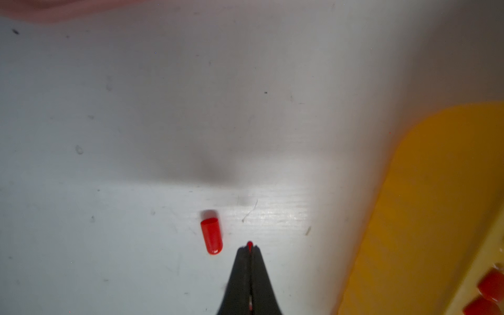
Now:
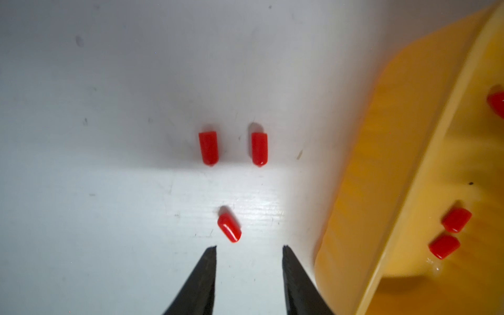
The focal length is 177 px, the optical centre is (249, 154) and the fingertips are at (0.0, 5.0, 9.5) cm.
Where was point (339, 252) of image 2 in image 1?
out of view
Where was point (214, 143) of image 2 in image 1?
[217, 230]
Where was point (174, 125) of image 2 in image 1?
[176, 214]
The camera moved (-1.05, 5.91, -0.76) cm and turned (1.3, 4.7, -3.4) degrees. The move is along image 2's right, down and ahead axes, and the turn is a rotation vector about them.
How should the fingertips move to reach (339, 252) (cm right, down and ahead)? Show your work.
Match in image 1: out of view, so can't triangulate
Estimated depth ≈ 12.9 cm
Right of the camera ≈ 6.6 cm
Down from the camera ≈ 6.7 cm
From the fingertips = (right, down, depth) - fingertips = (6.6, 6.7, 12.9) - (0.0, 5.0, 9.5) = (6.6, 1.7, 3.4) cm
Between the fingers? no
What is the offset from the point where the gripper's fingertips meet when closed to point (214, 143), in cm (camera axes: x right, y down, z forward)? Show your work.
Match in image 1: (217, 230)
Lens distortion: small
Corrected for the turn = (217, 230) rotated by (-1.3, -4.7, 3.4) degrees = (197, 234)
Shift in y = 234 - 143 = 91 px
Pixels from centre = 234 - 154 = 80 px
Depth = (focal length * move down - pixels from centre * move ahead) / shift = (177 * 5.91 - 80 * (-0.76)) / 91 = (1046.07 - (-60.8)) / 91 = 1106.87 / 91 = 12.2 cm
Right of the camera = (x - centre x) * depth / focal length = (214 - 249) * 12.2 / 177 = -2.4 cm
Down from the camera = (y - centre y) * depth / focal length = (143 - 154) * 12.2 / 177 = -0.8 cm
From the fingertips = (right, down, depth) - fingertips = (-2.4, -0.8, 12.2) - (0.0, 5.0, 9.5) = (-2.4, -5.8, 2.7) cm
Between the fingers? no
